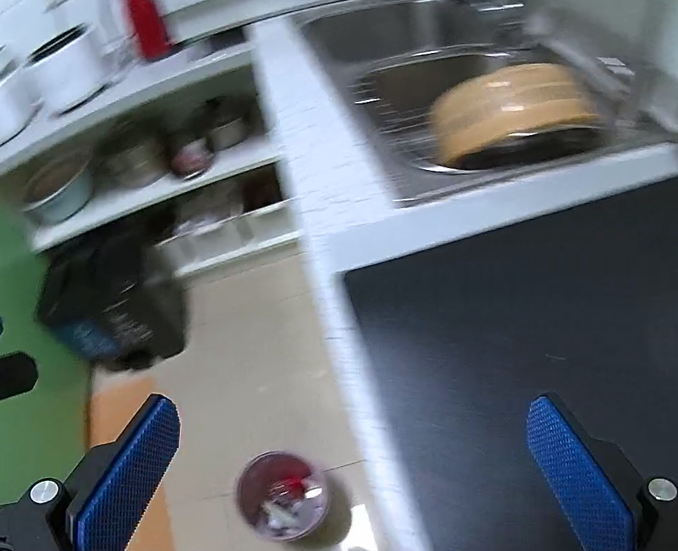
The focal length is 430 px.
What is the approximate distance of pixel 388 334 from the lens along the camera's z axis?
303mm

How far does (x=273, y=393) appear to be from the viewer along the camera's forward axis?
1.192 metres

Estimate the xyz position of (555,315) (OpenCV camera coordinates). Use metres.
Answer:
(0.162, 0.029, 0.288)

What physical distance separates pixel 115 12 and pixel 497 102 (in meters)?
1.244

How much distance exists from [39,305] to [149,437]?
1334 millimetres

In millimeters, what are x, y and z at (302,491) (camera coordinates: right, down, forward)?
(-96, 542, 965)

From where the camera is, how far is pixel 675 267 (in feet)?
0.950

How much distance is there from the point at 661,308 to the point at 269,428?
3.448ft

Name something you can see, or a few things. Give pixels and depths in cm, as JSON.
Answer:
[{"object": "black mat", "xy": [592, 326], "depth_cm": 27.4}, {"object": "black bag", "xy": [116, 299], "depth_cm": 107.4}, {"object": "steel sink", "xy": [408, 89], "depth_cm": 64.7}]

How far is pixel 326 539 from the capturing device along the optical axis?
0.905 m

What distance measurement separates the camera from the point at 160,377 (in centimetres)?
128.8

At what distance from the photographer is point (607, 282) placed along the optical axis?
296mm

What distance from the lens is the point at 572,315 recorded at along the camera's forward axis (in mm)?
284

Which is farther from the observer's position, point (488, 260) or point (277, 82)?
point (277, 82)

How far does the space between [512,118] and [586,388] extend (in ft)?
0.860

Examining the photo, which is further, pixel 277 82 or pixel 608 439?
pixel 277 82

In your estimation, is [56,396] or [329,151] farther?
[56,396]

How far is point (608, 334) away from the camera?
0.879ft
